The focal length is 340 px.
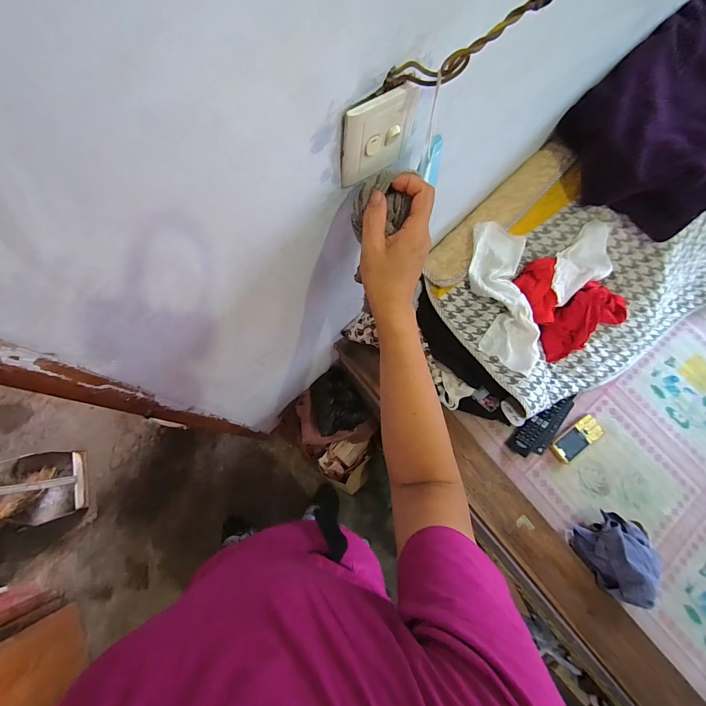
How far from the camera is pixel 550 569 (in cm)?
71.7

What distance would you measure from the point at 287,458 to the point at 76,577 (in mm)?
824

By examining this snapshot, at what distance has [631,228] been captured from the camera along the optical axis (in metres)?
0.72

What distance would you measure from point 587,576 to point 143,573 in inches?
54.42

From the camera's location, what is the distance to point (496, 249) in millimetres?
714

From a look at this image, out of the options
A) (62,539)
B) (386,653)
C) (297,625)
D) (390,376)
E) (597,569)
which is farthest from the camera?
(62,539)

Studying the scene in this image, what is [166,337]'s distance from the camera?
1.274 feet

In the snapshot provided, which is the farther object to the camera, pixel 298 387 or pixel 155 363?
pixel 298 387

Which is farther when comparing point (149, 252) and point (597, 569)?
point (597, 569)

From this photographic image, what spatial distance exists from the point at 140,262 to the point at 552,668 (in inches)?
67.43

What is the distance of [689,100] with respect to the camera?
60.4 centimetres

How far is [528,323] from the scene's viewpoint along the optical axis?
69.9 cm

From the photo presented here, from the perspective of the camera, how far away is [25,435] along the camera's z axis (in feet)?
4.41

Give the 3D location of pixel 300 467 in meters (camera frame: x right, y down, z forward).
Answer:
(-0.211, 0.458, 1.371)

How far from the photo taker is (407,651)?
0.749ft

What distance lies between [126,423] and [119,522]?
36.0cm

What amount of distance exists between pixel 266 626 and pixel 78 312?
0.954 ft

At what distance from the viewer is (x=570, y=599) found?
0.70m

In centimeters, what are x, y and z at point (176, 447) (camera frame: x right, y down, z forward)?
(-70.0, 37.2, 136.1)

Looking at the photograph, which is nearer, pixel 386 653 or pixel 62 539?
pixel 386 653

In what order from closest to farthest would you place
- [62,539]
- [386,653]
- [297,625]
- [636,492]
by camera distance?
[386,653], [297,625], [636,492], [62,539]

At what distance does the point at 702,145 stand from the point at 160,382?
3.133 ft

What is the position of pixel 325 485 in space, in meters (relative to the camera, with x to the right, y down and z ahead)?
(-0.109, 0.524, 1.360)
